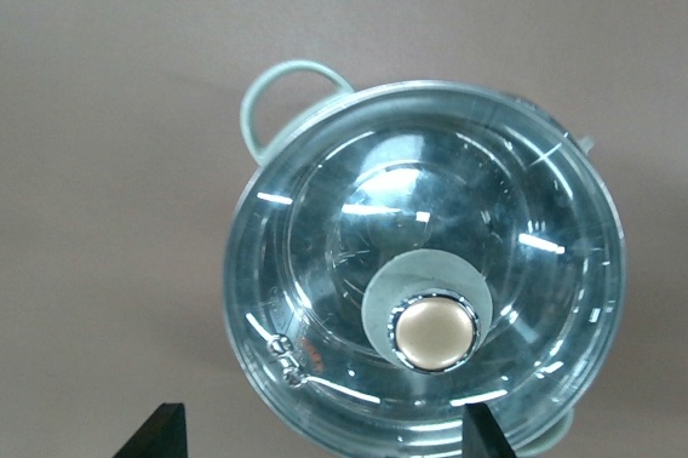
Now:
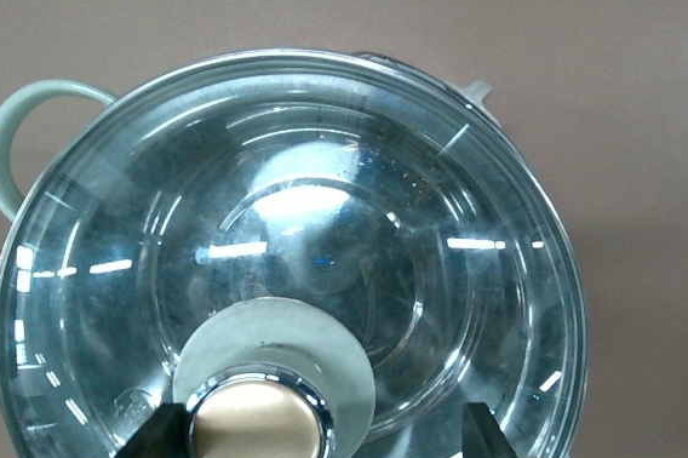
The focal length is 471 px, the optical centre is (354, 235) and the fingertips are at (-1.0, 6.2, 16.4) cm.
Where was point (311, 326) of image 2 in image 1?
[460, 268]
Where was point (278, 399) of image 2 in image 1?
[452, 308]
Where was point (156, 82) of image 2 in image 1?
[388, 89]
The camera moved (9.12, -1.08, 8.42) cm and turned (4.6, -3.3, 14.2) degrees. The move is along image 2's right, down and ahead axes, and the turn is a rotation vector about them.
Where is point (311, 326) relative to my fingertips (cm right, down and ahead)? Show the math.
Same point in image 1: (460, 268)
Lens distortion: small
With the camera's turn undone = (460, 268) rotated by (-4.6, 3.3, -14.2) degrees = (499, 276)
Shift in x = 499 - 311 = 188 px
Pixels from centre = 499 - 354 = 145 px
Depth = (focal length * move right - pixels from centre * move ahead) / shift = (471 * 9.12 - 145 * 8.42) / 188 = (4295.52 - 1220.9) / 188 = 3074.62 / 188 = 16.4 cm
Right of the camera = (x - centre x) * depth / focal length = (311 - 354) * 16.4 / 471 = -1.5 cm
Down from the camera = (y - centre y) * depth / focal length = (326 - 235) * 16.4 / 471 = 3.2 cm
From the fingertips = (right, down, depth) - fingertips = (-1.5, 3.2, 16.4) - (-1.0, 6.2, 16.4) = (-0.5, -3.0, 0.0) cm
Between the fingers? no
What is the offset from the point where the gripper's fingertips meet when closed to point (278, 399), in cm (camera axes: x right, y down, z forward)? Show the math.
Same point in image 1: (452, 308)
Lens distortion: small
With the camera's turn undone = (452, 308) rotated by (-4.6, 3.3, -14.2) degrees = (502, 318)
Shift in x = 502 - 278 = 224 px
Pixels from centre = 502 - 354 = 148 px
Depth = (focal length * move right - pixels from centre * move ahead) / shift = (471 * 9.12 - 148 * 8.42) / 224 = (4295.52 - 1246.16) / 224 = 3049.36 / 224 = 13.6 cm
Right of the camera = (x - centre x) * depth / focal length = (278 - 354) * 13.6 / 471 = -2.2 cm
Down from the camera = (y - centre y) * depth / focal length = (399 - 235) * 13.6 / 471 = 4.7 cm
From the fingertips = (right, down, depth) - fingertips = (-2.2, 4.7, 13.6) - (-1.0, 6.2, 16.4) = (-1.2, -1.5, -2.8) cm
Between the fingers? maybe
